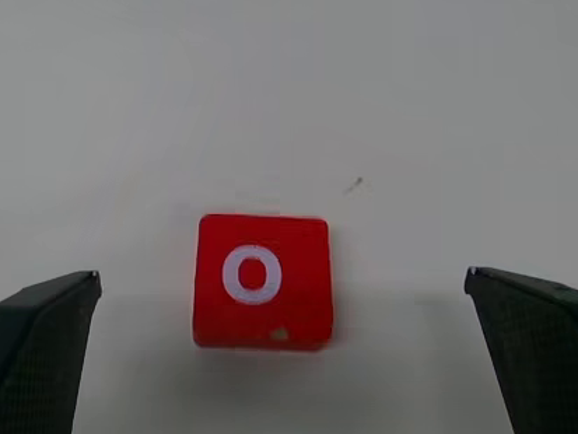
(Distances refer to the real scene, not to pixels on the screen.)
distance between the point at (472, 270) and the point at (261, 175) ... 3 in.
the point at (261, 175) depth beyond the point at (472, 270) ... 2 in.
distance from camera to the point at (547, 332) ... 3 in.
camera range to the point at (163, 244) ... 6 in.
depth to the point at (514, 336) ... 4 in.
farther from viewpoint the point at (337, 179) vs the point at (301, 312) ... The point at (337, 179).
